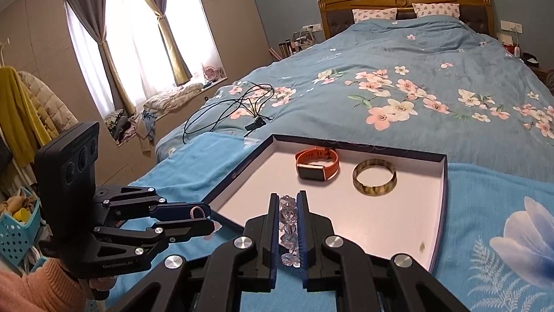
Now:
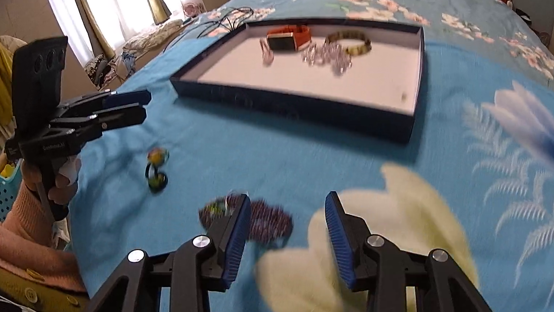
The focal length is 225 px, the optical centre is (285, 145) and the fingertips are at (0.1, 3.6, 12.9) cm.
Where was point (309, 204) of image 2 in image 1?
out of view
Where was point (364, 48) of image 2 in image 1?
[390, 184]
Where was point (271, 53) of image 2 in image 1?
[301, 181]
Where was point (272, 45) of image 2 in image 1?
[302, 173]
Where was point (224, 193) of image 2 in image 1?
out of view
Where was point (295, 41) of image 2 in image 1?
[325, 173]
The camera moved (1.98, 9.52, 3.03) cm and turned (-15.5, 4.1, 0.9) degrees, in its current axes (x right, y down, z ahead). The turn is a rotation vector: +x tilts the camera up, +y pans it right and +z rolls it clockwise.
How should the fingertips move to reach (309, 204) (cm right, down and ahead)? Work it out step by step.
Match in image 1: out of view, so can't triangulate
Depth by eye ≈ 14.4 cm
Right of the camera = (x - centre x) · depth / focal length = (309 - 285) · 14.4 / 225 = 1.5 cm
Down from the camera = (y - centre y) · depth / focal length = (204 - 145) · 14.4 / 225 = 3.8 cm
Offset = (right, down, depth) - fingertips = (1.5, 3.8, 14.4) - (0.1, 3.6, 12.9) = (1.4, 0.2, 1.5) cm
If I closed now, would that point be between the fingertips? maybe
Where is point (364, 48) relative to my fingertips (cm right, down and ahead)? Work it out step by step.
Match in image 1: (390, 184)
Lens distortion: too large to triangulate
Depth by eye ≈ 24.9 cm
Right of the camera ≈ 9.7 cm
Down from the camera ≈ -12.1 cm
Offset = (right, down, depth) - fingertips = (9.7, -12.1, 24.9) - (0.1, 3.6, 12.9) = (9.6, -15.7, 12.0) cm
If I closed now, would that point be between the fingertips? no
